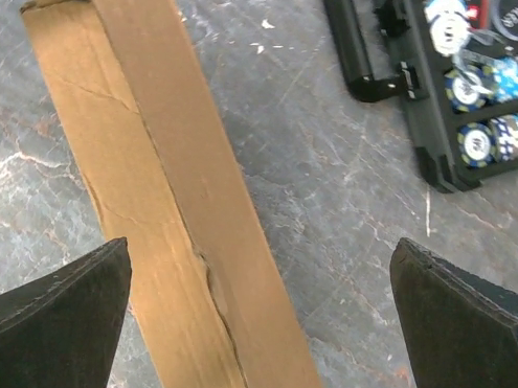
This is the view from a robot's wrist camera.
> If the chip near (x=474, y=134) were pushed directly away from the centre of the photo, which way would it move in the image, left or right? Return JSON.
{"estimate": "right"}
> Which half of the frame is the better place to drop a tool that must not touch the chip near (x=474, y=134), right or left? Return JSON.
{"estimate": "left"}
